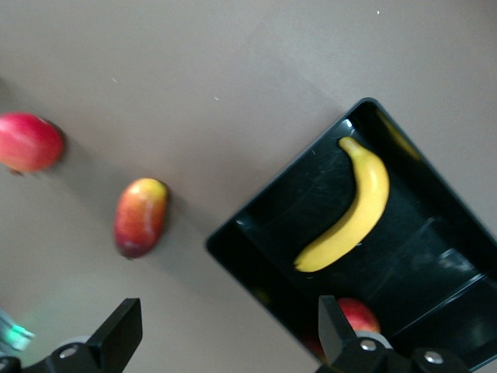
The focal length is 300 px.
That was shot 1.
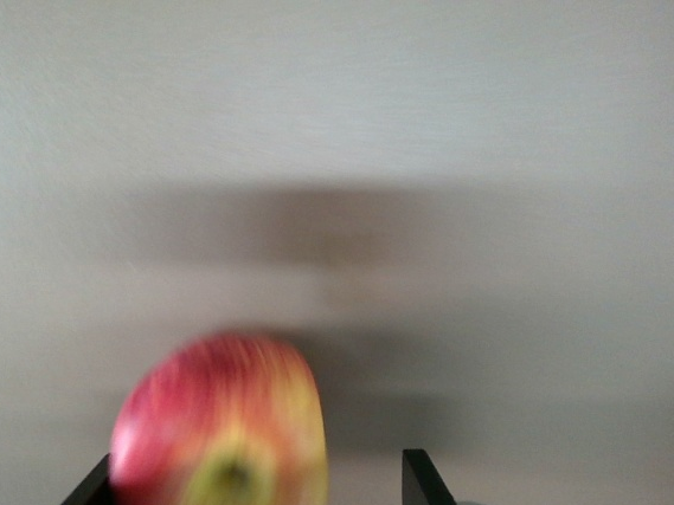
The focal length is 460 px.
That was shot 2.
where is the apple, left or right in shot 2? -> Left
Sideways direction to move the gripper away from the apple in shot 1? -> Left
